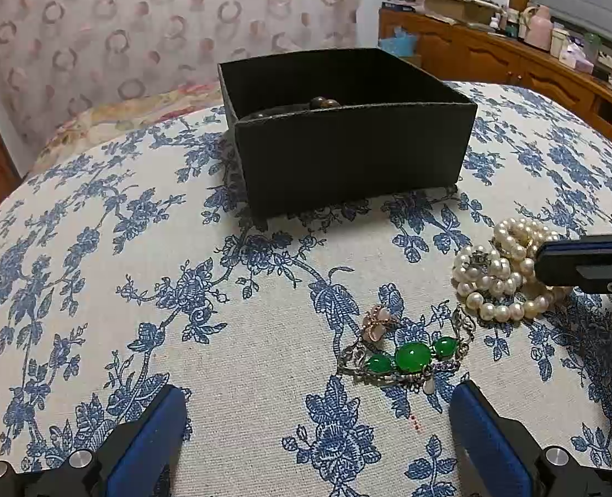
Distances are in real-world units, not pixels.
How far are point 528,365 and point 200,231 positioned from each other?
0.171 meters

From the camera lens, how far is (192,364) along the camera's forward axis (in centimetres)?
12.2

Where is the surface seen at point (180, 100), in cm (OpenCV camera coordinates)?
(-47.4, -57.3, 114.1)

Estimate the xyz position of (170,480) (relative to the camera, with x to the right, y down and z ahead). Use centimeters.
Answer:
(-4.8, 7.8, 9.0)

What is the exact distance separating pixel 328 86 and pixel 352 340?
8.19 inches

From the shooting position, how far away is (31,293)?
0.502ft

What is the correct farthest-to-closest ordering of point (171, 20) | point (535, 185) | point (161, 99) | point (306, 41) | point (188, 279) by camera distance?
point (306, 41) > point (171, 20) > point (161, 99) > point (535, 185) > point (188, 279)

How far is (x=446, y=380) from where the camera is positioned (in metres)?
0.112

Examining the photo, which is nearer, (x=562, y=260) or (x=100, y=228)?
(x=562, y=260)

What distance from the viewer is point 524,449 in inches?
2.37

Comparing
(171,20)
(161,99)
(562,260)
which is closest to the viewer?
(562,260)

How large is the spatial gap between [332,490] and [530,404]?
0.083m

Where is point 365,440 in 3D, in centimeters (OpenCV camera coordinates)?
(2.0, 6.4, 9.9)

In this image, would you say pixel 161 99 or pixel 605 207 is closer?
pixel 605 207

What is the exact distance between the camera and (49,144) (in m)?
0.949

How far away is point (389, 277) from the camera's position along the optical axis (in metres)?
0.148

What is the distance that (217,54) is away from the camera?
5.692 ft

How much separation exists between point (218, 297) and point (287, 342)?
3.9 cm

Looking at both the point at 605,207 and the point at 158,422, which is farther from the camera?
the point at 605,207

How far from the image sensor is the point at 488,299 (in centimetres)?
13.4

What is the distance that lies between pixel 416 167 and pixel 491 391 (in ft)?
0.404

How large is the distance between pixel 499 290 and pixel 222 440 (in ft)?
0.413

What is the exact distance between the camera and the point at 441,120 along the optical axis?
0.159 meters
